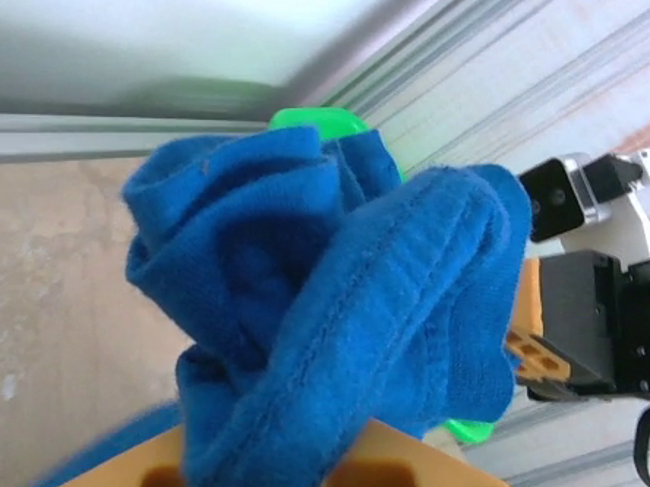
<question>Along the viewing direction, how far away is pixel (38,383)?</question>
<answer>34.0 centimetres</answer>
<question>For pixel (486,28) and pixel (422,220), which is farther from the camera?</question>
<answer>pixel (486,28)</answer>
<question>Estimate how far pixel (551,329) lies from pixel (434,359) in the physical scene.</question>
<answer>18.3 centimetres</answer>
